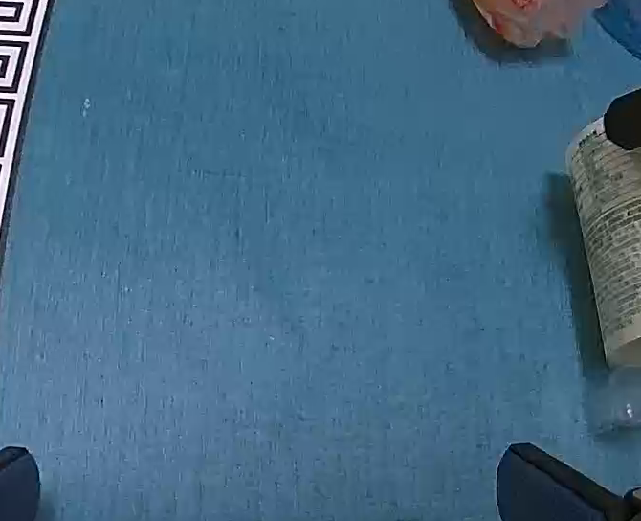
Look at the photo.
When the spot at pixel (85,514) and the spot at pixel (421,481) are compared by distance to the camera, the closer is the spot at pixel (85,514).
The depth gap between the spot at pixel (19,385) and the farther spot at pixel (373,276) is 0.05 metres.
The image puts the spot at pixel (175,384) at a depth of 0.20 metres.
The depth of the spot at pixel (291,376) is 0.21 metres.
The real-world distance between the spot at pixel (421,481) and the spot at pixel (85,514) is approximately 0.10 metres.
The spot at pixel (175,384) and the spot at pixel (19,385) are 0.04 metres apart.
Judging by eye, the spot at pixel (156,373) is 0.20 metres from the camera.
